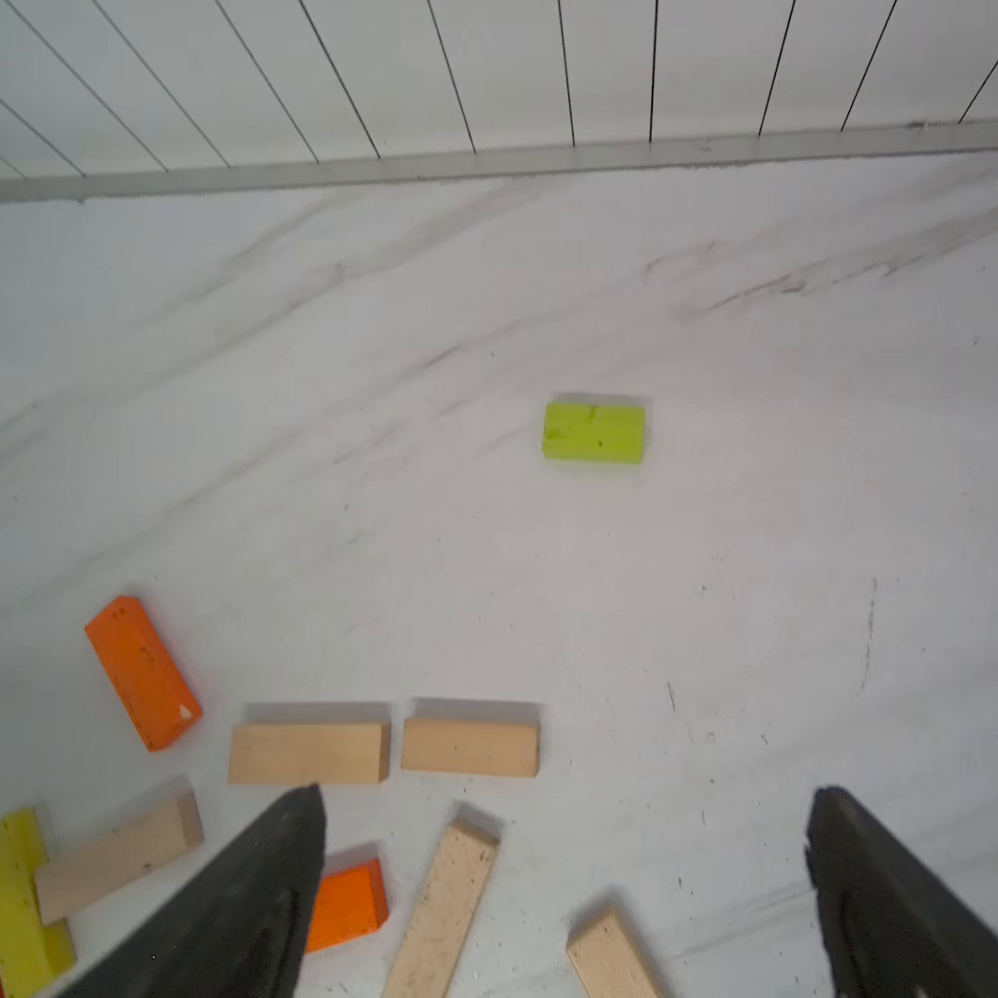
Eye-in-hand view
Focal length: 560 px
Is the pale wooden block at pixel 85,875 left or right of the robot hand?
Going by the photo, left.
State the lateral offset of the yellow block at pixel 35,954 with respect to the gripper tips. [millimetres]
Close to 295 millimeters to the left.
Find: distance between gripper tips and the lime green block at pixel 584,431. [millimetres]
About 268 millimeters from the lime green block at pixel 584,431.
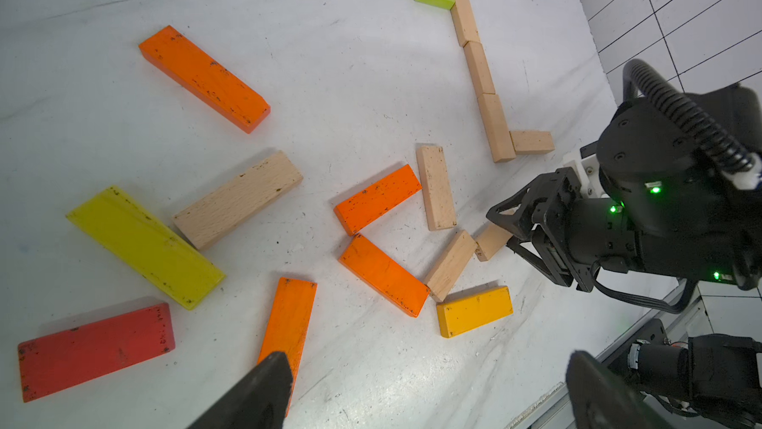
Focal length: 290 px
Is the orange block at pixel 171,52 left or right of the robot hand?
Going by the photo, left.
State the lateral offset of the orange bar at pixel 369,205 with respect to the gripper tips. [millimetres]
Close to 47 millimeters to the left.
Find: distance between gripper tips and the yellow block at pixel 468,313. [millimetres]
About 217 millimeters from the yellow block at pixel 468,313.
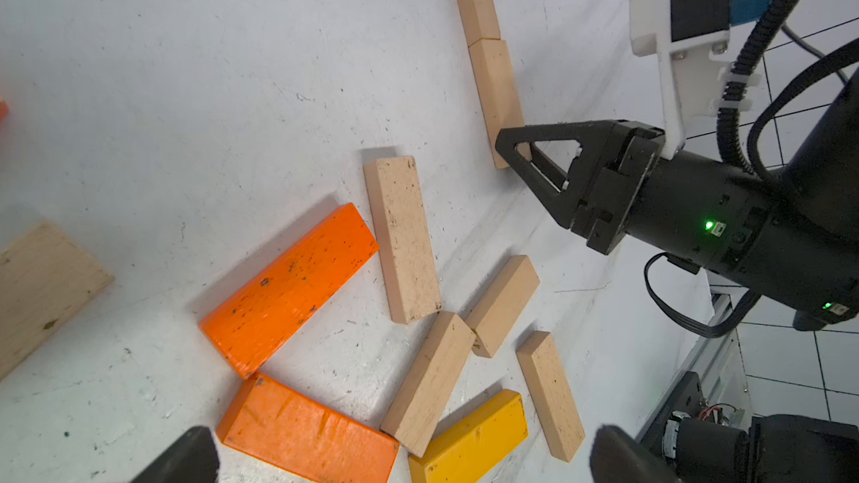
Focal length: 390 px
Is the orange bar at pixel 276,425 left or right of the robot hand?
Going by the photo, left.
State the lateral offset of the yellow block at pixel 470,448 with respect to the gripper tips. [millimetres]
Close to 48 millimeters to the right.
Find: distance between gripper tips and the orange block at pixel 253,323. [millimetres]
About 97 millimeters from the orange block at pixel 253,323.
